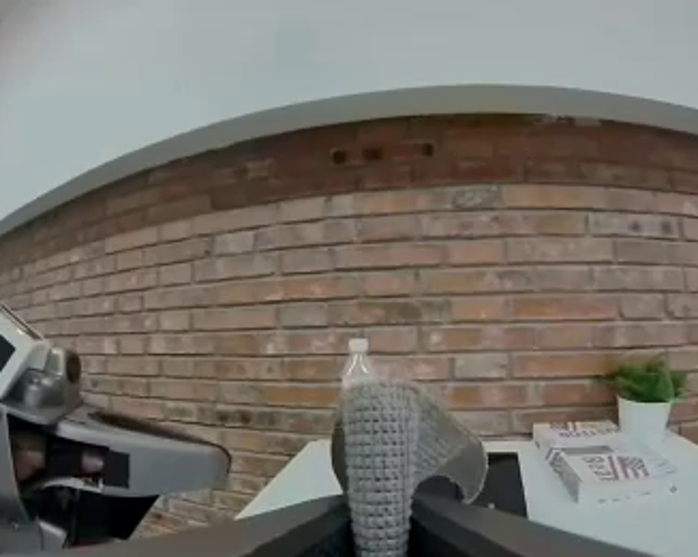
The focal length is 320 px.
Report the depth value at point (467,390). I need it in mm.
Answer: 596 mm, roughly.
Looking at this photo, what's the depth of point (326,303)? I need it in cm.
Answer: 69.5 cm or so.
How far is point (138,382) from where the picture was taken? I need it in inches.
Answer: Roughly 32.0 in.
